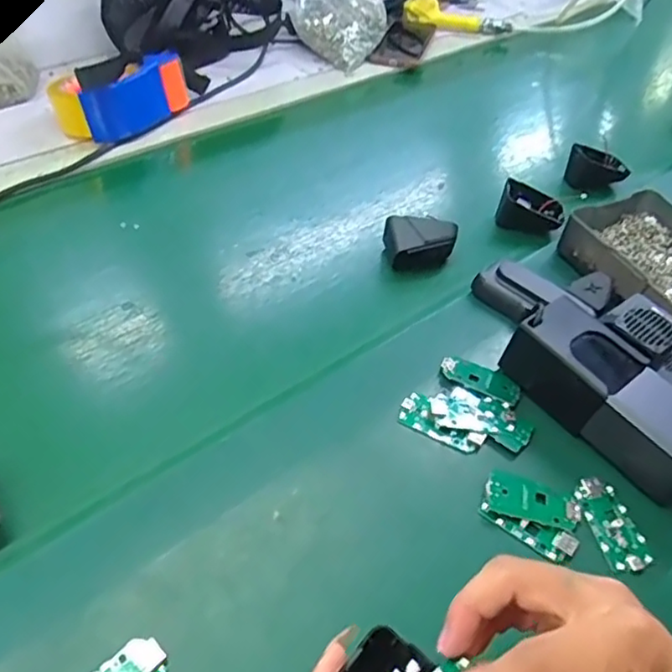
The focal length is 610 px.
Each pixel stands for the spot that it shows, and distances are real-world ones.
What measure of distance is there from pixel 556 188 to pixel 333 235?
33.8 cm

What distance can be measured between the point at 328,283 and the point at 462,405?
183 mm

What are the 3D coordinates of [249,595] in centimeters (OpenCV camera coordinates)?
(-5.2, 15.5, 36.3)

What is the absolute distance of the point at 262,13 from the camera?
0.918 meters

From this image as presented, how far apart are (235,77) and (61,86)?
27.2cm

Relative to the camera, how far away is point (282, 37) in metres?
0.958

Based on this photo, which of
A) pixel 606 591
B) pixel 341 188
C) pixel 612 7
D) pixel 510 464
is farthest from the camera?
pixel 612 7

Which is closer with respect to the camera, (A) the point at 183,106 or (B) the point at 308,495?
(B) the point at 308,495

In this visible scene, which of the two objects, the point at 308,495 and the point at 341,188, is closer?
the point at 308,495

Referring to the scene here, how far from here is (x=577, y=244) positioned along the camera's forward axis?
0.574 metres

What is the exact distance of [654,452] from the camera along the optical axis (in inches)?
16.23

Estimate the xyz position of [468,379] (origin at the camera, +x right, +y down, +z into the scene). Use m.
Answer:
(0.105, 0.034, 0.480)

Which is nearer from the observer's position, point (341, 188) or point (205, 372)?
point (205, 372)

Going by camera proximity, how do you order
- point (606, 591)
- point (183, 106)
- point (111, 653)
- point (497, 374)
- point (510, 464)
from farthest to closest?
point (183, 106) > point (497, 374) > point (510, 464) > point (111, 653) > point (606, 591)

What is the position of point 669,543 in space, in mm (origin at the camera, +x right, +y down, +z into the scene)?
(223, 139, 407)

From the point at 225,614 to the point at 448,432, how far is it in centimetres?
19.6

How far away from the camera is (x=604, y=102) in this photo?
46.16 inches

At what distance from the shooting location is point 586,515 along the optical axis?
41.4cm

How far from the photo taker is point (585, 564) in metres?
0.391

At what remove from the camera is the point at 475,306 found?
1.802 ft

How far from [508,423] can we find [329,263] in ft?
0.766

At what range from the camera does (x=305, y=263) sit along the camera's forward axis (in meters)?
0.588

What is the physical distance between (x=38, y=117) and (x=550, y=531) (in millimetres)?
731
